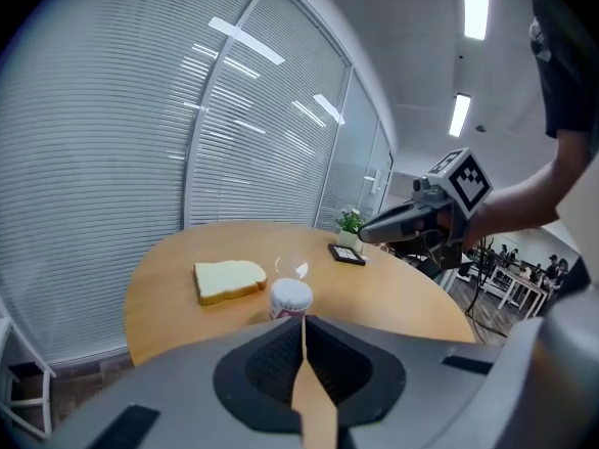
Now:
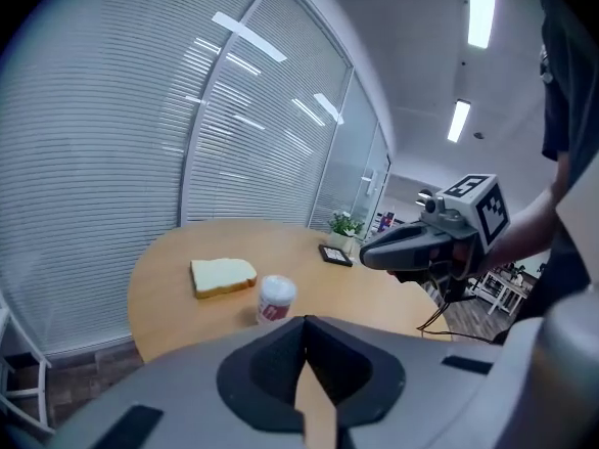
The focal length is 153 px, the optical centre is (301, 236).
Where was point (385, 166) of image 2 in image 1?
[388, 164]
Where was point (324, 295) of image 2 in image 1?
[339, 296]
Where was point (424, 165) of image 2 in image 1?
[427, 161]
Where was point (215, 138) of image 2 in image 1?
[215, 144]
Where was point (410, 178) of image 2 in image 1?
[413, 175]
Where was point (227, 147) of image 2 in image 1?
[228, 153]
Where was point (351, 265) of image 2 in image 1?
[364, 264]
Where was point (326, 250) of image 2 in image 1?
[336, 249]
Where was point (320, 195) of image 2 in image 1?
[325, 195]
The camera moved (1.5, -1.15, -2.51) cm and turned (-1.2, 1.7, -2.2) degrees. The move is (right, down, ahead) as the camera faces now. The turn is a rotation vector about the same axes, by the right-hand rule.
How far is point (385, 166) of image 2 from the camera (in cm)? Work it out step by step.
Same point in image 1: (388, 164)
Lens distortion: too large to triangulate
Depth by eye ≈ 311.6 cm
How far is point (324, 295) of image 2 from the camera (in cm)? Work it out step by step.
Same point in image 1: (339, 296)
Lens distortion: small
Corrected for the turn = (339, 296) rotated by (1.2, -1.7, 2.2) degrees = (332, 293)
Disparity in x = 332 − 324 = 8 px, too small to triangulate
Depth by eye ≈ 35.7 cm
